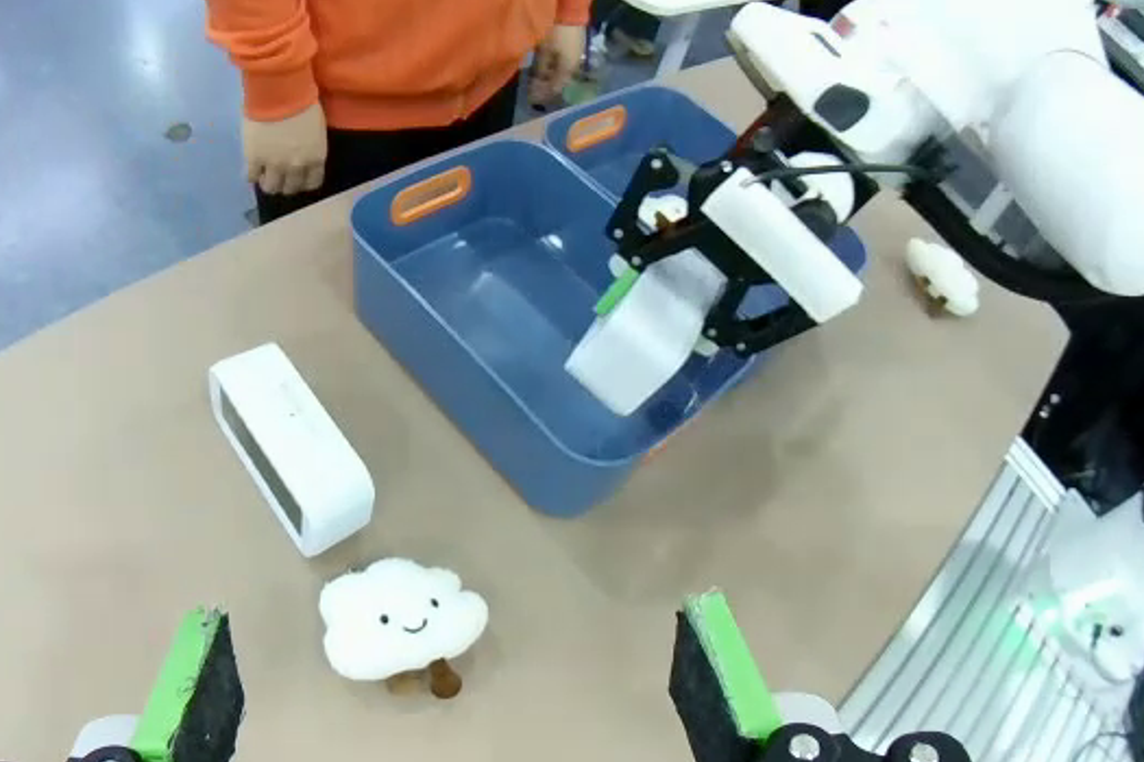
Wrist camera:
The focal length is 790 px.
What would you say the width of the fluffy white plush near (397, 617) is? (in millimeters) Answer in JSON.
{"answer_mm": 95}

